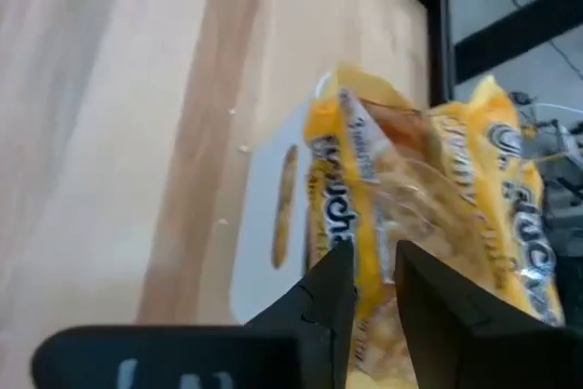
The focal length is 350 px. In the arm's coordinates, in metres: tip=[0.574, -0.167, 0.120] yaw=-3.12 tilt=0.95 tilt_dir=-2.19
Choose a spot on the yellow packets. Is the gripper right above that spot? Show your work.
Yellow packets: at (349, 216)
Going straight down, the gripper lands at: (231, 284)
Error right in the picture ≈ 0.015 m
Error up in the picture ≈ 0.023 m
Picture right, in the arm's axes = (cos(yaw), sin(yaw)) = (cos(-3.12), sin(-3.12)) = (-1.000, -0.022)
Picture up, in the arm's axes = (-sin(yaw), cos(yaw)) = (0.022, -1.000)
Move = error right × picture right + error up × picture up = 0.015 × (-1.000, -0.022) + 0.023 × (0.022, -1.000) = (-0.014, -0.023) m
Target = tip + move = (0.574, -0.167) + (-0.014, -0.023) = (0.560, -0.190) m
Distance to move = √((-0.014)² + (-0.023)²) = 0.027 m
Lined up (within 0.02 m)? 0.027 ≥ 0.02, so no
